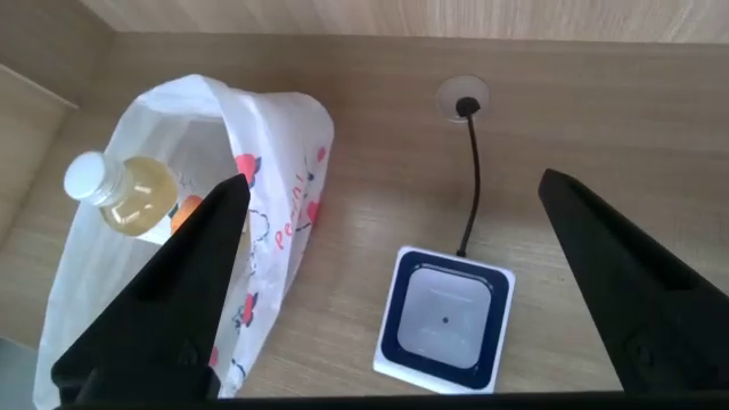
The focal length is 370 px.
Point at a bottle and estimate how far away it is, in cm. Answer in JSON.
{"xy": [130, 187], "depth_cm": 29.1}
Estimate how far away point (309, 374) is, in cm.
36.2
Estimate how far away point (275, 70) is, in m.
0.512
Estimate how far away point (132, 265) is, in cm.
38.3
